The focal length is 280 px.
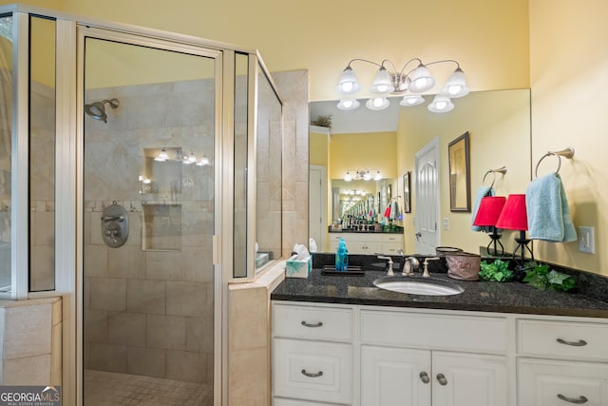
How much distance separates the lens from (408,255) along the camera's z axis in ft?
6.07

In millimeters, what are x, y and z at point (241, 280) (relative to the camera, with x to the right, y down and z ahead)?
(-308, 386, 1390)

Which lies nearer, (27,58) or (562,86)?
(27,58)

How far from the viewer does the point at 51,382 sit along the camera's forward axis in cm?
119

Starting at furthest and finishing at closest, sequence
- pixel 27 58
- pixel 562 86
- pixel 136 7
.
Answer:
pixel 136 7 > pixel 562 86 > pixel 27 58

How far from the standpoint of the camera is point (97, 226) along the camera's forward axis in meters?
1.50

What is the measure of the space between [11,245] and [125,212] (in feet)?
2.11

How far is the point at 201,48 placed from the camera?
4.60 ft

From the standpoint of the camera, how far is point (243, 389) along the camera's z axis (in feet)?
4.34

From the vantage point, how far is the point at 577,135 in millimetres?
1378

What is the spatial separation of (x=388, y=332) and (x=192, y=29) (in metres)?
2.41

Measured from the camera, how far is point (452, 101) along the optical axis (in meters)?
1.81

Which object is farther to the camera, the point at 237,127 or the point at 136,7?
the point at 136,7

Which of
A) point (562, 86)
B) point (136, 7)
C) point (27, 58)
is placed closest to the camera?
point (27, 58)

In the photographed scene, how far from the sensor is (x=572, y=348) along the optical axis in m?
1.14

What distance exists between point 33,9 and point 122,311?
1679 mm

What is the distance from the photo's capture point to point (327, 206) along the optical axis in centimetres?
193

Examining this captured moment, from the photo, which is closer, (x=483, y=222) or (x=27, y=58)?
(x=27, y=58)

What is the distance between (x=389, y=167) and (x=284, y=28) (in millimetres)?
1252

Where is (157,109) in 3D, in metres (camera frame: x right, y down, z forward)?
(-1.00, -0.63, 1.90)

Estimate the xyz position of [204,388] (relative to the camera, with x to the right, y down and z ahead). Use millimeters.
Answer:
(-612, 1142, 1728)

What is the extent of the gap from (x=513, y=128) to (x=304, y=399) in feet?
6.41

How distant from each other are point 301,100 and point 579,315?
71.9 inches
